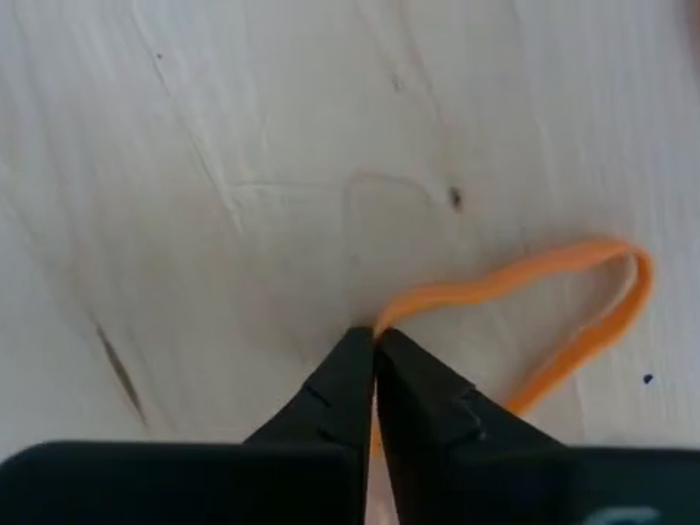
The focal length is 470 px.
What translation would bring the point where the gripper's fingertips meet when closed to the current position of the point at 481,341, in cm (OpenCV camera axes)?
(2.2, -0.4, -1.4)

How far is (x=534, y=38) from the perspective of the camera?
0.077m

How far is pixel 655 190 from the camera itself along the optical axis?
86mm

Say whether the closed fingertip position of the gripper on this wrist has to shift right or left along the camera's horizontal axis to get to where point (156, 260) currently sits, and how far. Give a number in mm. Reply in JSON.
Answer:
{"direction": "left", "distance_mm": 42}

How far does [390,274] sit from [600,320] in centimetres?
4.2

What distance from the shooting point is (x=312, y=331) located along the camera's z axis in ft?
0.309

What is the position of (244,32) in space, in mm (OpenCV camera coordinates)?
(-17, -37, 76)

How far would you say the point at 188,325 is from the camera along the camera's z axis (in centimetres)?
9.3

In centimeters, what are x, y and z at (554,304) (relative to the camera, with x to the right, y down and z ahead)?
(3.9, 0.8, 9.3)

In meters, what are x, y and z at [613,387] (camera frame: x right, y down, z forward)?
(0.054, 0.026, 0.099)

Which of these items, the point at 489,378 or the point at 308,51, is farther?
the point at 489,378

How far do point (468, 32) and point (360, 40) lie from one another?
0.017 metres

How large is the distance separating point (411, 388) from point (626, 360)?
0.165 feet

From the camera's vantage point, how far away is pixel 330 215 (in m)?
0.086

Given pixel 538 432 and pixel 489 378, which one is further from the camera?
pixel 489 378

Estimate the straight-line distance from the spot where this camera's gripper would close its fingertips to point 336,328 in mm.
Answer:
19

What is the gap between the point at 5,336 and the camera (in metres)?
0.094

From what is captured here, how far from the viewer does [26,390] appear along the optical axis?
0.099m

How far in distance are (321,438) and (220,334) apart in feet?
0.140

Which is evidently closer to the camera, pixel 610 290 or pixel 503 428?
pixel 503 428

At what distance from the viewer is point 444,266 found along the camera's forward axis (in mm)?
90

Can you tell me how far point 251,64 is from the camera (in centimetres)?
7.7

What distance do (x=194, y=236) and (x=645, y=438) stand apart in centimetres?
10.3

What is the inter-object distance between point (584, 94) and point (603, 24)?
1.0 cm
